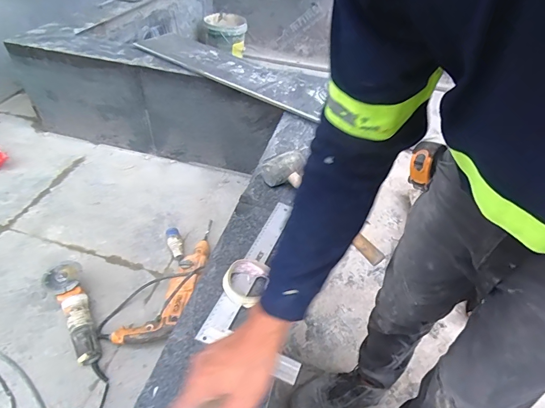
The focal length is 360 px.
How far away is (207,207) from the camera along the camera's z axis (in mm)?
1395

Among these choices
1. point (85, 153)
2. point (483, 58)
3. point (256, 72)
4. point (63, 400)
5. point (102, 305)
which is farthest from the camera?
point (85, 153)

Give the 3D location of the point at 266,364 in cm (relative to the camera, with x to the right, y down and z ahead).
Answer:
(-0.7, 17.3, 38.4)

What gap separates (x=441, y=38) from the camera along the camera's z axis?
0.21 m

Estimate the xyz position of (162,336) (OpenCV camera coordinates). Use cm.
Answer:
(-29.1, 34.8, 93.5)

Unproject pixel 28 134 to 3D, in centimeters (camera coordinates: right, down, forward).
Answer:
(-116.3, -33.1, 167.7)

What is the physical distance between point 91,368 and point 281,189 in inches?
26.82

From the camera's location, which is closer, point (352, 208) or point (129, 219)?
point (352, 208)

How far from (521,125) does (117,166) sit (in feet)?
5.12

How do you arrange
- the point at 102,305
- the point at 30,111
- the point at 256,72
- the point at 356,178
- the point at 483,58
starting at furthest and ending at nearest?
the point at 30,111
the point at 256,72
the point at 102,305
the point at 356,178
the point at 483,58

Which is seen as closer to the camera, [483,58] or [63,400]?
[483,58]

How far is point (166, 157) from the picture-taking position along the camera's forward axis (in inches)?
62.74

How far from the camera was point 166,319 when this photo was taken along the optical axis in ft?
3.13

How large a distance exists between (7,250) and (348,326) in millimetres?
1185

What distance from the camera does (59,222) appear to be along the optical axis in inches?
50.60

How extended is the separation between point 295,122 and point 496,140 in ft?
2.82

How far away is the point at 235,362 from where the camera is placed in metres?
0.38

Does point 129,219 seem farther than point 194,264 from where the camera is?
Yes

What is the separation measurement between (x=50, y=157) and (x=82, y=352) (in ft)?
3.40

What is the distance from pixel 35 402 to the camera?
0.86 metres

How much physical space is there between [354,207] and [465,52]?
0.669ft

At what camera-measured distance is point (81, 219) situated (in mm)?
1301

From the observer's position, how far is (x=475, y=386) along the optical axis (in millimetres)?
554
